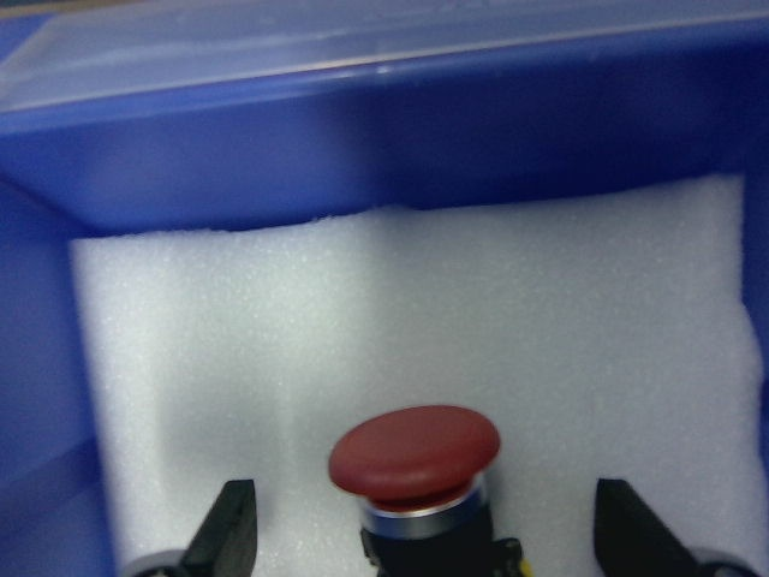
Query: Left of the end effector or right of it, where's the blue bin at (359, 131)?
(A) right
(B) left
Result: B
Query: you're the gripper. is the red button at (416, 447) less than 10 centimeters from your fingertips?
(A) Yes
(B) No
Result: A
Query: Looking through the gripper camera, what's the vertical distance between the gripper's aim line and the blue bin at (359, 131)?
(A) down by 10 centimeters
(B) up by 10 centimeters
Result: B
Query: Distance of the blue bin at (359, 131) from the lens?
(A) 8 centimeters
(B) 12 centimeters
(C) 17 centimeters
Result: B
